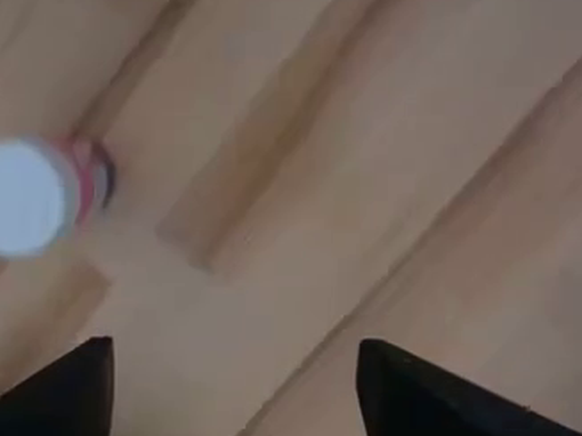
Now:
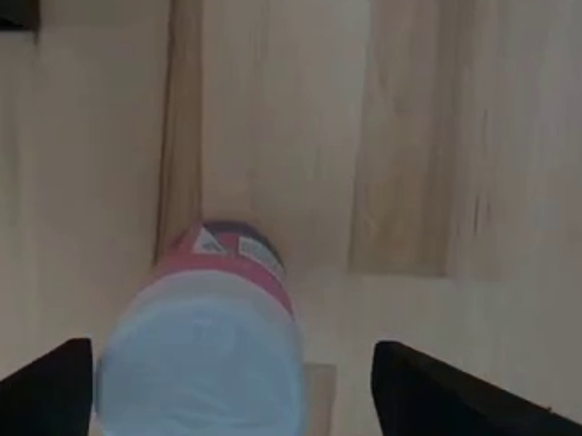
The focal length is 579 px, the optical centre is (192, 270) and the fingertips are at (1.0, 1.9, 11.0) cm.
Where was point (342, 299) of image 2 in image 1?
[141, 243]
